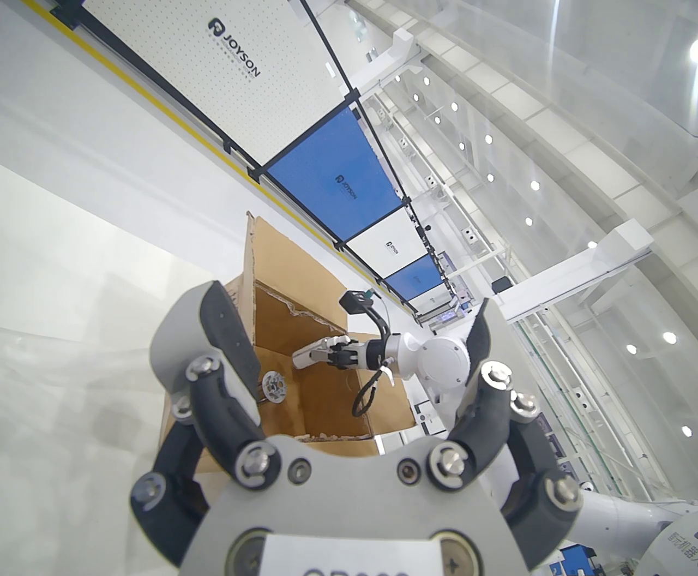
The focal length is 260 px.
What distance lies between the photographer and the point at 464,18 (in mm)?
4924

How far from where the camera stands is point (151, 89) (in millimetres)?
1632

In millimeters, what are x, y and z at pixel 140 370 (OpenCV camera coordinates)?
(-304, 116, 355)

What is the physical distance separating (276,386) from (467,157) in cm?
790.1

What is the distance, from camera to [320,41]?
1.719 m

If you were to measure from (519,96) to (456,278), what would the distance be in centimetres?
400.4

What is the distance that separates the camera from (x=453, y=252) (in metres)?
6.619

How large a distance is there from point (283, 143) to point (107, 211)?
1551 mm

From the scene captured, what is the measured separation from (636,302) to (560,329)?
190.1 cm

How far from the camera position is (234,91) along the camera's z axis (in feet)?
5.905

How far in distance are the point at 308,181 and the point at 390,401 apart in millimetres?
2442

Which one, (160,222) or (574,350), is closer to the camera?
(160,222)

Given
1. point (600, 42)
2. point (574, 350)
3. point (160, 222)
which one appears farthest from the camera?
point (574, 350)

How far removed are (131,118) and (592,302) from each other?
796.8 cm

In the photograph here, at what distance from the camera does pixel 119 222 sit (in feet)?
3.472

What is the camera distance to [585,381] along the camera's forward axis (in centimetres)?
564.4

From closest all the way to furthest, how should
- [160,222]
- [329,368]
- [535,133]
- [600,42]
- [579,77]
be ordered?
[329,368] → [160,222] → [600,42] → [579,77] → [535,133]

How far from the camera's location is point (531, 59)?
4385 mm

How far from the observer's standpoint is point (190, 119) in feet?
6.164

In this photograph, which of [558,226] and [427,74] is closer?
[558,226]

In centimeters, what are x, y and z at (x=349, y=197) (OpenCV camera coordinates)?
(-4.5, -101.6, 288.4)

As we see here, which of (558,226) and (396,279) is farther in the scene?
(558,226)

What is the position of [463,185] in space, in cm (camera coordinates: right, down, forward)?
(291.2, -274.9, 684.8)
